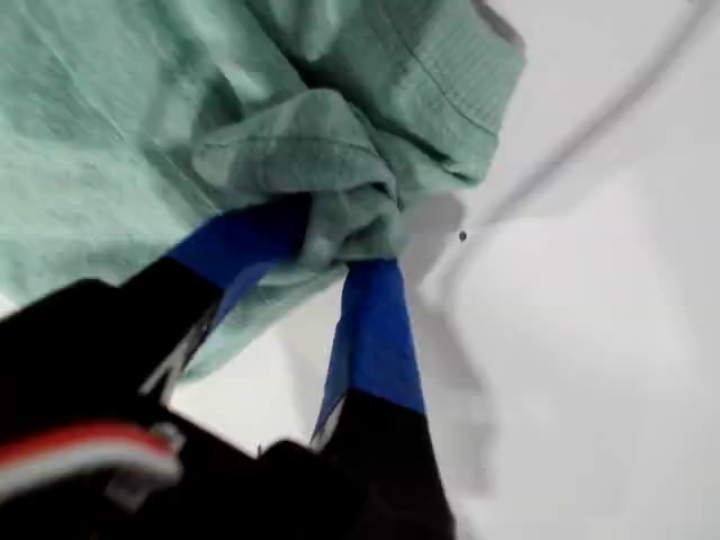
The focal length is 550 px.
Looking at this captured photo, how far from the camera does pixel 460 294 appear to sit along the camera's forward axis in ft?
0.637

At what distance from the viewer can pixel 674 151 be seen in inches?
5.75

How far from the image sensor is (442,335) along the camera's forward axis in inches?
8.22

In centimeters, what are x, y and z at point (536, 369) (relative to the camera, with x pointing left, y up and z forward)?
(-6.7, -3.7, 20.8)

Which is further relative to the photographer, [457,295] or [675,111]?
[457,295]

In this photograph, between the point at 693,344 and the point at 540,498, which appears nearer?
the point at 693,344

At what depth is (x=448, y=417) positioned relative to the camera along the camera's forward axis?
0.788 feet

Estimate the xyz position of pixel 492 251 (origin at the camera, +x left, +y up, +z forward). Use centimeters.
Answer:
(-4.4, 0.6, 18.0)

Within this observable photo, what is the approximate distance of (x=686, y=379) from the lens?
19.1 cm

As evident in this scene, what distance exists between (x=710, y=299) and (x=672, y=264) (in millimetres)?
18

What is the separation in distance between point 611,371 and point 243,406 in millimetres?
171

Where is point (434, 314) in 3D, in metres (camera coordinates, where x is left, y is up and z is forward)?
(-0.029, -0.016, 0.203)

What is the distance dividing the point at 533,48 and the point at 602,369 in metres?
0.119

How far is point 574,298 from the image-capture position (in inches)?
7.25

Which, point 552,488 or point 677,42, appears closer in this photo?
point 677,42

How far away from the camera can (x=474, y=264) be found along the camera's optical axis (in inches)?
7.28

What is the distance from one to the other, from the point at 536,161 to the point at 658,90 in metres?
0.034

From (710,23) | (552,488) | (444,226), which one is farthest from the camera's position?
(552,488)

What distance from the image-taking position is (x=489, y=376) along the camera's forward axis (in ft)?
0.710

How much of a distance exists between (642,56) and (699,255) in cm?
6.4

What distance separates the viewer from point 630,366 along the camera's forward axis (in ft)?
0.641

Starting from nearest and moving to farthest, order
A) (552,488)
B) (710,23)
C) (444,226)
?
1. (710,23)
2. (444,226)
3. (552,488)

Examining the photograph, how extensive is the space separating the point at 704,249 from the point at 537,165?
0.055 metres
